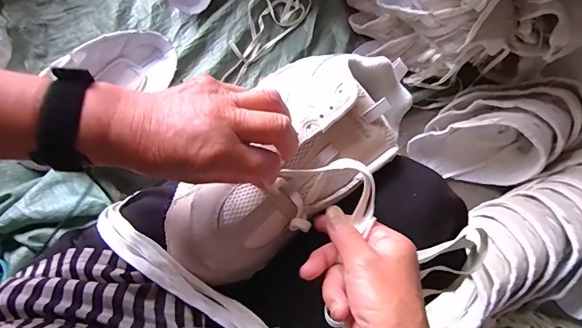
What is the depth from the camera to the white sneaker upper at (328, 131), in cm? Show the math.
Edges: (168, 253), (399, 60)
Actual size across the view ≈ 27.3 cm
Size in pixels = √((399 − 168)² + (253 − 60)²) = 301 px
Focal length ≈ 380 px
Depth = focal length × actual size / size in pixels = 380 × 27.3 / 301 = 34.5 cm
